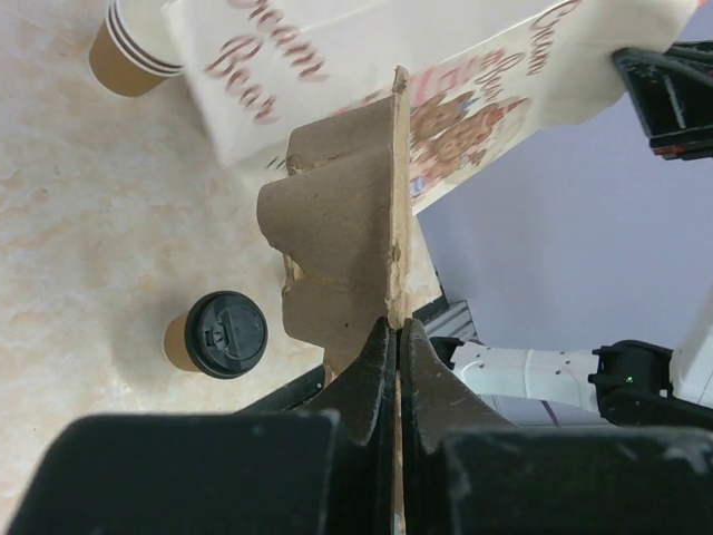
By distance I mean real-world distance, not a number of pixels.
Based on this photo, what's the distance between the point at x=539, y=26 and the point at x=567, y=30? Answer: 1.2 inches.
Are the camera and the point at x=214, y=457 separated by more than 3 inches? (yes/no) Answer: No.
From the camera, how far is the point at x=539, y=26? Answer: 9.6 inches.
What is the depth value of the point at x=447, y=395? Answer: 3.4 inches.
